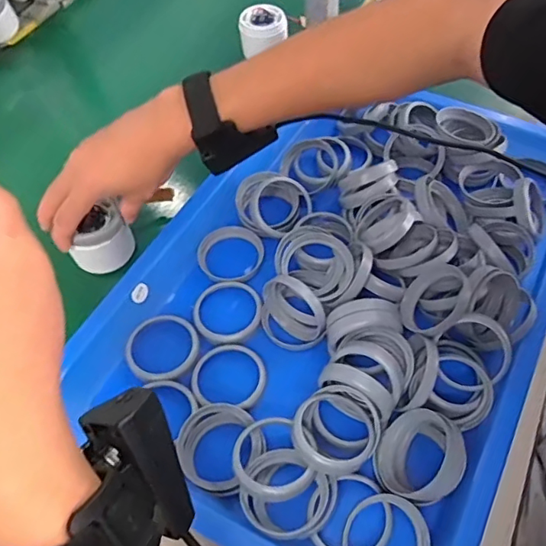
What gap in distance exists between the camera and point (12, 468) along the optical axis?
7.08 inches

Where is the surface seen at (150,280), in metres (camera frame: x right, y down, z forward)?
(-0.103, 0.007, 0.454)

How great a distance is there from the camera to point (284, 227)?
0.489 metres

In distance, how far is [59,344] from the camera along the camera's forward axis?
195 millimetres

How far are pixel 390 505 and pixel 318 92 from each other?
300 mm

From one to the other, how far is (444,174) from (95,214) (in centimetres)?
34.0

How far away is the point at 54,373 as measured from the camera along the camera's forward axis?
0.627 feet

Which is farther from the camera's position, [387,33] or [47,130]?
[47,130]

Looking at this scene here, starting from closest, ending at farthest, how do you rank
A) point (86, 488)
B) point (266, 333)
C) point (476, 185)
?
point (86, 488)
point (266, 333)
point (476, 185)

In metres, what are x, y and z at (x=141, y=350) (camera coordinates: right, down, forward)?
(-0.107, 0.064, 0.439)

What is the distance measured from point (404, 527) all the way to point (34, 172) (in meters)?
0.709

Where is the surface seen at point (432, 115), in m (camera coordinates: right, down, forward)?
(0.171, -0.168, 0.554)

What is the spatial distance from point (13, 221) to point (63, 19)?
75.4cm

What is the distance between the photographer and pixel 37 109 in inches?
31.93

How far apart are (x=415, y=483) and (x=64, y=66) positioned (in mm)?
787

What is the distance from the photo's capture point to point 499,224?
1.495 feet

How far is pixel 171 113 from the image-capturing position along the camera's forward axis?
0.421 meters

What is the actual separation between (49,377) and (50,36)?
0.773m

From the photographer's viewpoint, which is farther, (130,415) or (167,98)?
(167,98)

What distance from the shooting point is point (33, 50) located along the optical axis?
796mm

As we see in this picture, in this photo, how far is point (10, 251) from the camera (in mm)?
189

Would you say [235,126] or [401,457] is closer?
[401,457]

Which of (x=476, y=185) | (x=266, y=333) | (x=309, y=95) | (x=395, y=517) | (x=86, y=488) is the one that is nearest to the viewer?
(x=86, y=488)
